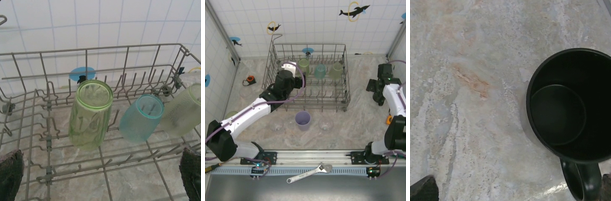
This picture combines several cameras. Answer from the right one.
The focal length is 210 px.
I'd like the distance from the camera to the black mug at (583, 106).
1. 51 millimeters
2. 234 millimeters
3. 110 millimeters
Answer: 2
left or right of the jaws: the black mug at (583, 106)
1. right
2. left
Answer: 1
